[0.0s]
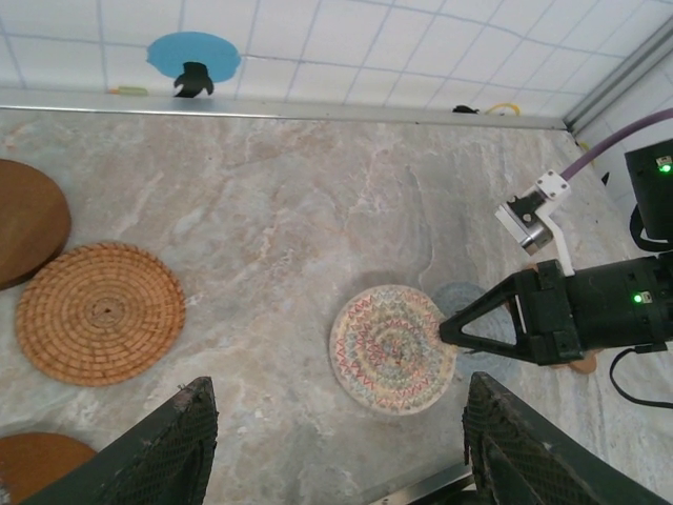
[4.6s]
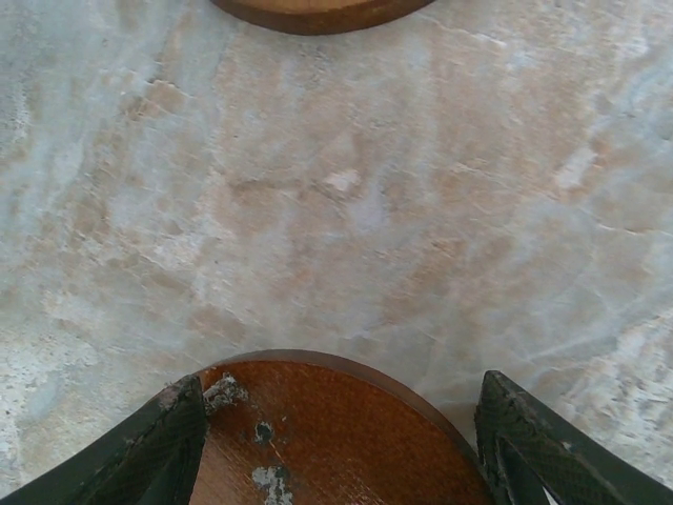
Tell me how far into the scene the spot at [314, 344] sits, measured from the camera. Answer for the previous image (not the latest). 0.343m
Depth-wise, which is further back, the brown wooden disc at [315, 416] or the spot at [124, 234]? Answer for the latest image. the spot at [124, 234]
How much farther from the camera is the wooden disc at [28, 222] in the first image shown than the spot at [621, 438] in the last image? 0.209m
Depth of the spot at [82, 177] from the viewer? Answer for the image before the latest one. 0.343m
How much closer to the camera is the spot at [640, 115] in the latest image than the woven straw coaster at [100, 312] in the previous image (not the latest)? 0.202m
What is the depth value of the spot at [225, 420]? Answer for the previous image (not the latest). 0.293m
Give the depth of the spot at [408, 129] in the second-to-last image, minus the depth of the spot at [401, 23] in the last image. 0.422m
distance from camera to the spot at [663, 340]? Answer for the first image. 0.253m
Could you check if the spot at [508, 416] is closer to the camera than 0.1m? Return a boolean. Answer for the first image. true
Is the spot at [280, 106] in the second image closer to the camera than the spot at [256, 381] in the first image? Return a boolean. true
